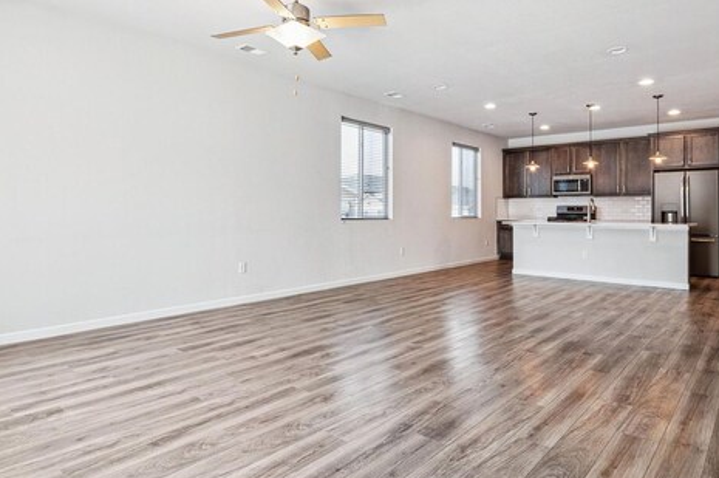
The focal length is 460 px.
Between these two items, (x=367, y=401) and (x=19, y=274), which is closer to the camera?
(x=367, y=401)

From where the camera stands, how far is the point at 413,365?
3.40 metres

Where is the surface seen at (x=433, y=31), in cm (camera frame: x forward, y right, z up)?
(437, 74, 207)

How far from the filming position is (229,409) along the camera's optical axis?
2712mm

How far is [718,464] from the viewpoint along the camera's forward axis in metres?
2.06

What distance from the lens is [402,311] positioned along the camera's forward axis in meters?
5.20

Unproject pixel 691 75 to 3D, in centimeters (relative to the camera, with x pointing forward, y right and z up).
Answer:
(555, 423, 209)

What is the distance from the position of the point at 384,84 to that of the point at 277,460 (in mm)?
5243

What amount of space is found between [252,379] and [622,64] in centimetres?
529

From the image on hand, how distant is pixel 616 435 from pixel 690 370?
1401 mm

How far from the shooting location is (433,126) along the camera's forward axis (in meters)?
8.57

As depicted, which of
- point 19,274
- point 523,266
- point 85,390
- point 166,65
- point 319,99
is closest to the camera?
point 85,390

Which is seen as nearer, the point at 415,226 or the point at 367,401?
the point at 367,401

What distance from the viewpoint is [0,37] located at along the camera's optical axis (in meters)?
3.82

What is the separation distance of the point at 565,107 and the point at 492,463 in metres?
6.91

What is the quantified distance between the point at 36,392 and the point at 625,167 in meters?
9.79

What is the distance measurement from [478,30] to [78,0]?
363 centimetres

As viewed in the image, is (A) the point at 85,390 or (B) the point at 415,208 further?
(B) the point at 415,208

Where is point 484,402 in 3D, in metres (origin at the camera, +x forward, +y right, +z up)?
(2.74, 0.74, -0.95)

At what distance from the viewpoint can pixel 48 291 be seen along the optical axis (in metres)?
4.19

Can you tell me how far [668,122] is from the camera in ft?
28.0

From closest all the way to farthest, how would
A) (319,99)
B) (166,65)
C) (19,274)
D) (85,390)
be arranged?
(85,390), (19,274), (166,65), (319,99)

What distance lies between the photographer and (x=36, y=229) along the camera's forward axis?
13.4ft
